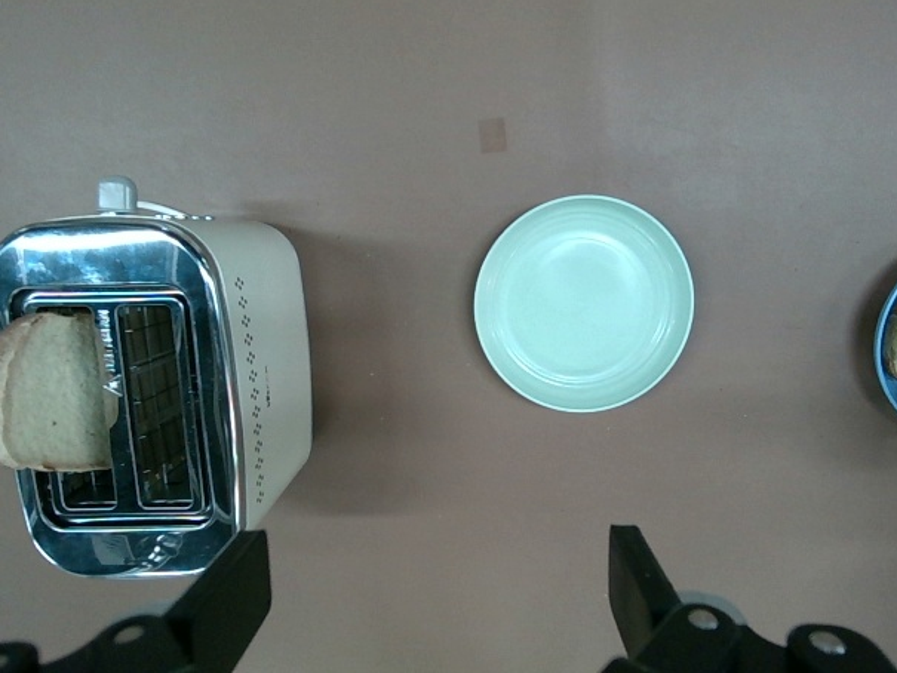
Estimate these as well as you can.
To push the toaster off the nearer of the photo's left and right edges, which side of it do I poke, left or right?
A: left
B: right
B: right
If a grasp were aimed at the exact centre of this view, on which side of the toaster would the gripper close, left or right?
A: right
B: left
A: right
